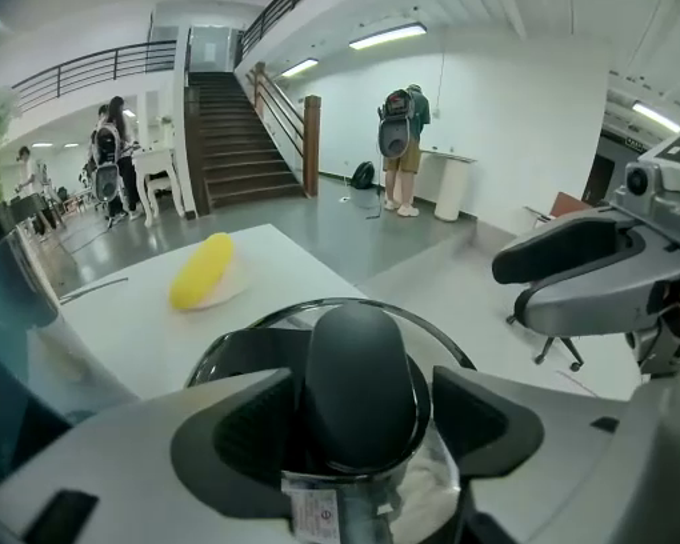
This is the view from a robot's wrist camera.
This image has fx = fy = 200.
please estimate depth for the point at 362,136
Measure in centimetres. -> Approximately 306.4 cm
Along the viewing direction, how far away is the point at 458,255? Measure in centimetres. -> Approximately 201.7 cm
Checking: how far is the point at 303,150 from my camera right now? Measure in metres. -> Approximately 2.358 m
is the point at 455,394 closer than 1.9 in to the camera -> No
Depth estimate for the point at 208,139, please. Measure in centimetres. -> Approximately 241.2 cm
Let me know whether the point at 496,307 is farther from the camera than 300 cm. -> No
